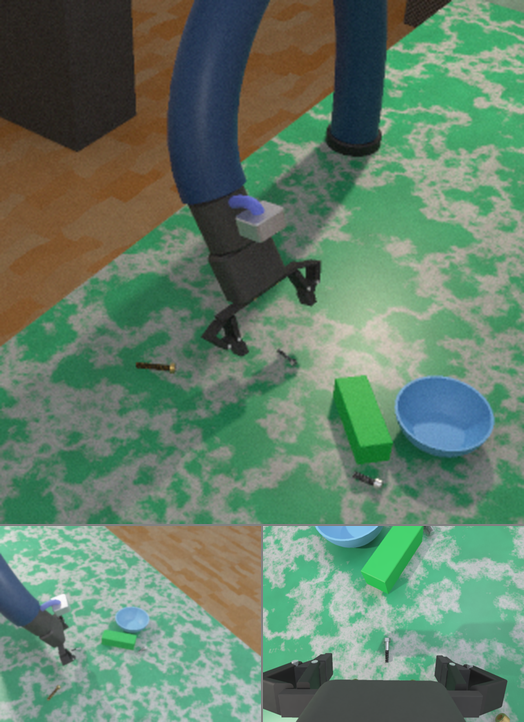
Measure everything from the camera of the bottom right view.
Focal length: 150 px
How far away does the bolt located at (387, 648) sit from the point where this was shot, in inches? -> 7.4 inches.
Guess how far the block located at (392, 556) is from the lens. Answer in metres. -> 0.196 metres.
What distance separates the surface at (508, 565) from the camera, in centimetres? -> 21.0 centimetres.
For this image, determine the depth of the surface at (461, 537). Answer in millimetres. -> 231 millimetres.
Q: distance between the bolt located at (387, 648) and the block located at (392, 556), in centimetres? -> 11.6 centimetres.
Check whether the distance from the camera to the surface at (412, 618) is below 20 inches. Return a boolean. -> True
